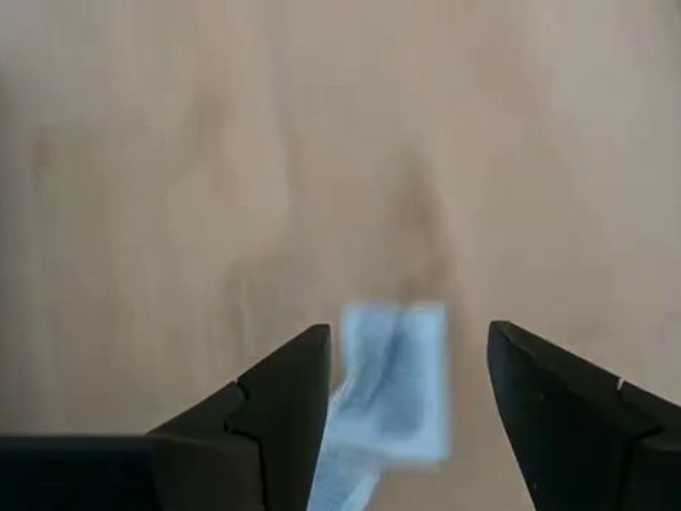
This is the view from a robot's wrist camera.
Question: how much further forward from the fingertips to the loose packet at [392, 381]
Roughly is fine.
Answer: 3 cm along the approach axis.

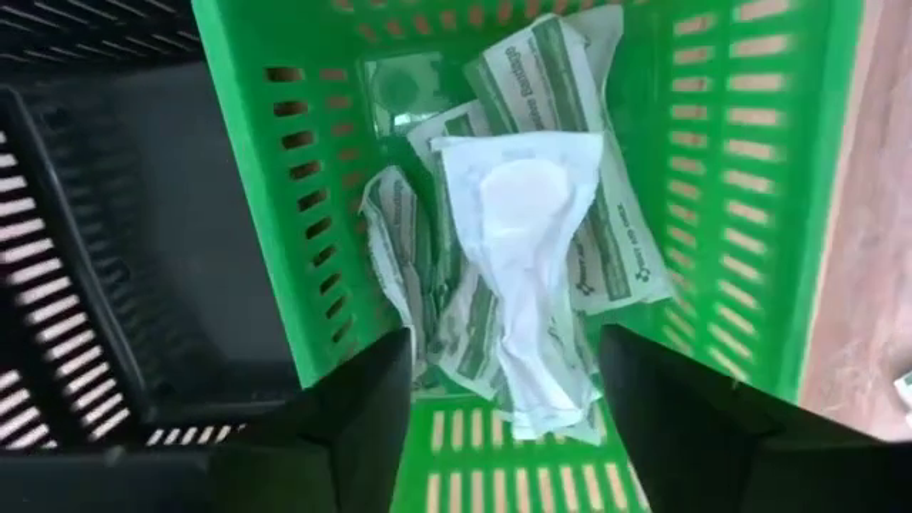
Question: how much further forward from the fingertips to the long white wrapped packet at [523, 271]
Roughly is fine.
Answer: 1 cm along the approach axis.

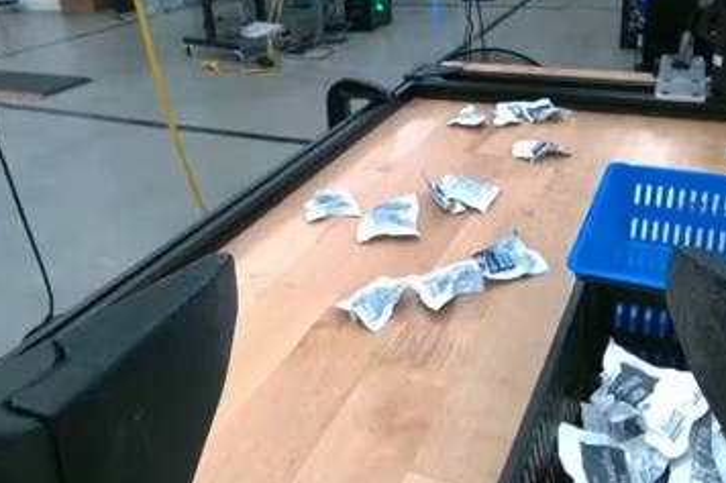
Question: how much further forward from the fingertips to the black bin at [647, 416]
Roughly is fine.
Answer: 12 cm along the approach axis.

